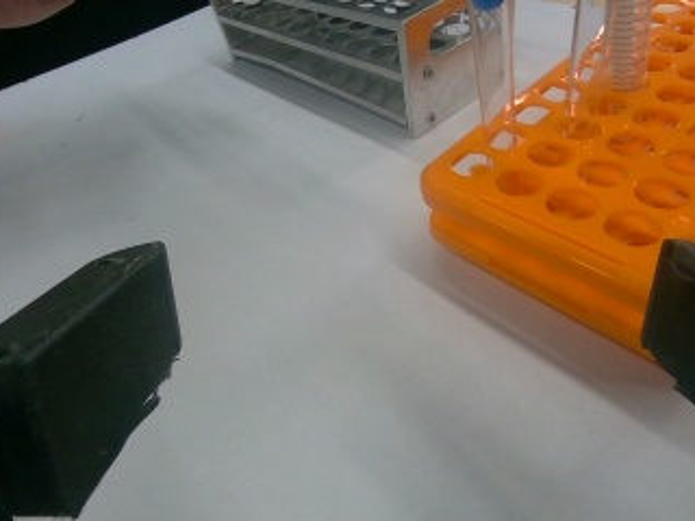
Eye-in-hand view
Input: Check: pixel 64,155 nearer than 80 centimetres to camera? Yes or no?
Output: yes
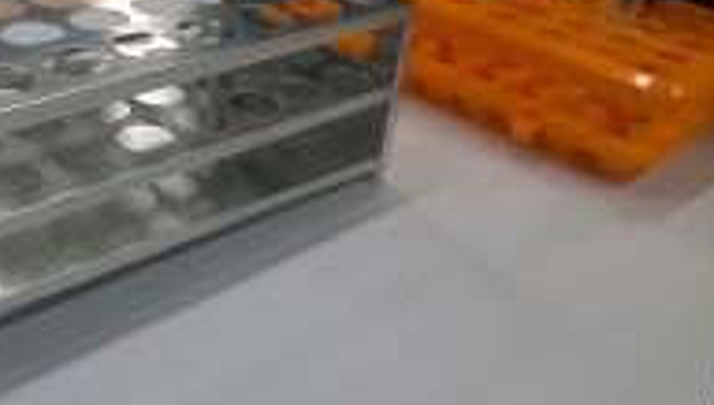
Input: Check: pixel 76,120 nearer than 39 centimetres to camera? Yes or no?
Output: yes
